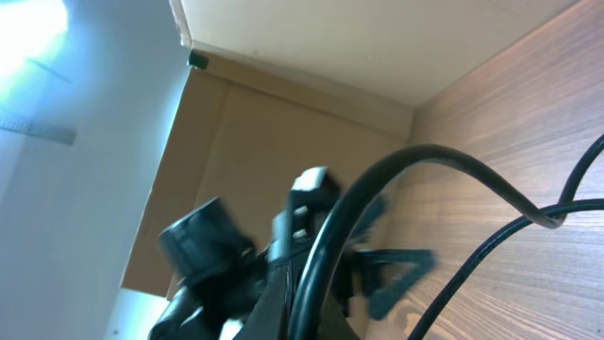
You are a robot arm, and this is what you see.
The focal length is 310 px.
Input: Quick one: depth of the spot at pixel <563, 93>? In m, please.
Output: Approx. 0.477 metres.
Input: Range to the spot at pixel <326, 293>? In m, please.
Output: Approx. 0.070 metres.
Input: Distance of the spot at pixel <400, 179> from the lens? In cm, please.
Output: Approx. 97.8 centimetres.
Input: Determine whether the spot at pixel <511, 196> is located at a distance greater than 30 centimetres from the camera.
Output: Nope.
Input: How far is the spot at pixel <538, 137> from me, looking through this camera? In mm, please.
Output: Approx. 499 millimetres.
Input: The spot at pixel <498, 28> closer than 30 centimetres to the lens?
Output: Nope.
